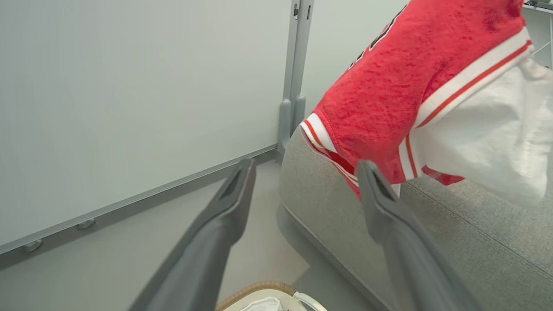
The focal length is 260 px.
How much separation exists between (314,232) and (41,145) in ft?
1.743

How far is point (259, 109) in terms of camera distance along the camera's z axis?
2.439 feet

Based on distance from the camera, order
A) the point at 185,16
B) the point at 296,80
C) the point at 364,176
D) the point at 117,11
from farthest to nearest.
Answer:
the point at 296,80
the point at 185,16
the point at 117,11
the point at 364,176

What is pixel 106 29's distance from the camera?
43.6 centimetres

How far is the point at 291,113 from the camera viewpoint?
0.836 m

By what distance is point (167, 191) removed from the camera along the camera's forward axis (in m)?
0.753

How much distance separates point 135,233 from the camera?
2.079 ft

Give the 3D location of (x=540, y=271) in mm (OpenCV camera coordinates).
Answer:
(310, 138, 256)

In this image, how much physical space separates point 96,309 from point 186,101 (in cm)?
45.3

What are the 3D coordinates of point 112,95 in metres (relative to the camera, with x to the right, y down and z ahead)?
(-0.310, -0.114, 0.496)

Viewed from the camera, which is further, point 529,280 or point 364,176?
point 529,280

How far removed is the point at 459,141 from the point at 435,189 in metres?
0.196

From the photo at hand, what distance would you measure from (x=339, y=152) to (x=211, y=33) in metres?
0.468

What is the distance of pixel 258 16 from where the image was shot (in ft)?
1.960

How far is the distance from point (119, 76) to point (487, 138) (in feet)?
1.851

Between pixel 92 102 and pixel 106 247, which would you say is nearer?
pixel 92 102

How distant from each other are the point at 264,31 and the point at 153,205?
1.787 ft

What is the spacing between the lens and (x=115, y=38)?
1.479ft

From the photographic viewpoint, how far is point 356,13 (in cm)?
78.7

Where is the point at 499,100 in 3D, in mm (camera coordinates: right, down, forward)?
(151, -37, 153)

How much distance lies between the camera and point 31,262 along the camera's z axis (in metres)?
0.554

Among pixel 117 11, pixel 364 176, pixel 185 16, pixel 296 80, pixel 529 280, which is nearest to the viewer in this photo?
pixel 364 176

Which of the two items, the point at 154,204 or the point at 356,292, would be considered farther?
the point at 154,204
